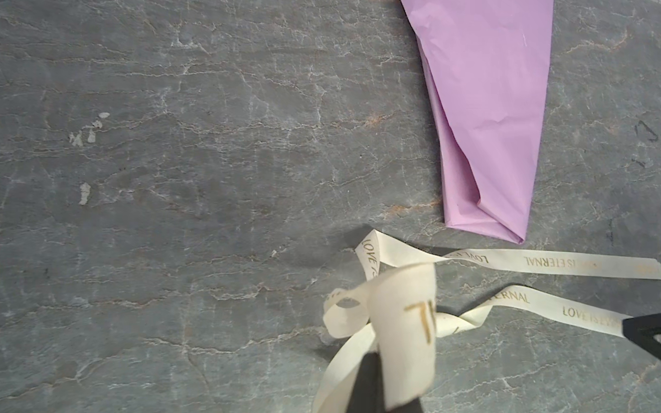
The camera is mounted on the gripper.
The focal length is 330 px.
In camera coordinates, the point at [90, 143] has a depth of 12.7 in.
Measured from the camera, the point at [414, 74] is 15.8 in away.
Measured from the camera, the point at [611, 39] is 19.5 in away.
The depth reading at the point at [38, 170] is 12.2 in.
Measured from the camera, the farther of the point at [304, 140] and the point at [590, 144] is the point at [590, 144].
